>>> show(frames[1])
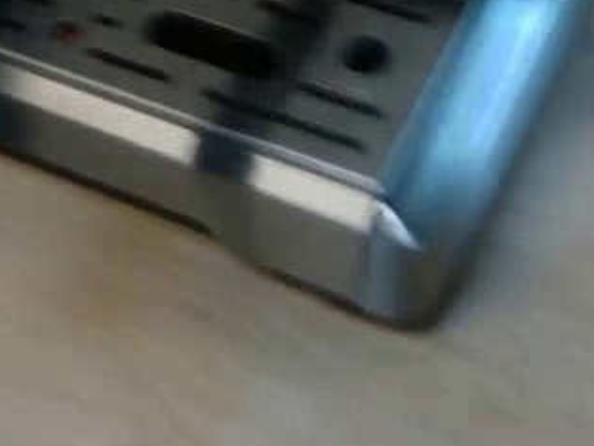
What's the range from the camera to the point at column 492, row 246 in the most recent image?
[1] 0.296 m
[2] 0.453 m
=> 2
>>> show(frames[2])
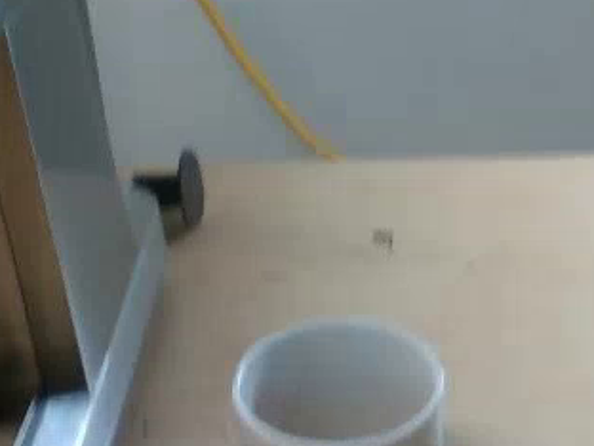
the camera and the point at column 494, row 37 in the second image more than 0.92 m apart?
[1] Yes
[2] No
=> 1
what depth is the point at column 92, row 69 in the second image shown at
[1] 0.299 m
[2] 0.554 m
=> 2
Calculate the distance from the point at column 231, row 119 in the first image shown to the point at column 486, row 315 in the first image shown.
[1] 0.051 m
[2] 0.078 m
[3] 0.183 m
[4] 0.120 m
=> 4
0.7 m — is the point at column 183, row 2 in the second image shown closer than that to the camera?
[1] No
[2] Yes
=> 1
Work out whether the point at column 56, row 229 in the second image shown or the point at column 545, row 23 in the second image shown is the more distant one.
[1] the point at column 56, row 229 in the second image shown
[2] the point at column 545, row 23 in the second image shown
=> 2
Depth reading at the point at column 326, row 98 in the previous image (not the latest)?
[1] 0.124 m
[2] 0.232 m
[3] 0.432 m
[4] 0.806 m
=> 3
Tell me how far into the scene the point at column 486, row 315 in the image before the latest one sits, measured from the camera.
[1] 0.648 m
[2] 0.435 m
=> 2
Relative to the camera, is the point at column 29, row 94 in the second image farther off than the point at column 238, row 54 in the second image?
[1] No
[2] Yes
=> 1
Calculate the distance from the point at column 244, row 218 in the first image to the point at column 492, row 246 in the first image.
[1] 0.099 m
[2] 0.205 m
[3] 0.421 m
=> 1
